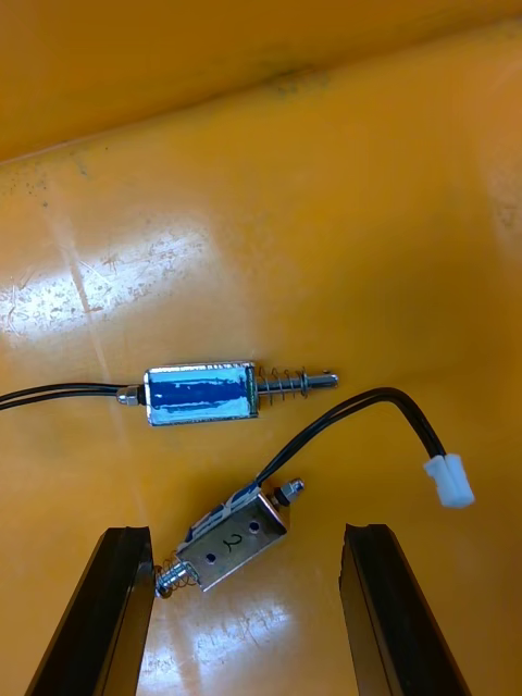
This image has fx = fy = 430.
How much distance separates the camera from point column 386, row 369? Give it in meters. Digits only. 0.127
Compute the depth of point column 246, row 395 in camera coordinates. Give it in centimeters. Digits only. 11.8
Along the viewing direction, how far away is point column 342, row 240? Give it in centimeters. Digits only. 12.5
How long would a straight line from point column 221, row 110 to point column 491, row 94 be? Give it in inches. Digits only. 3.0
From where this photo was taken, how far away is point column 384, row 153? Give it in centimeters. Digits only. 12.3
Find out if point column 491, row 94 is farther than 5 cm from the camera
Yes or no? yes
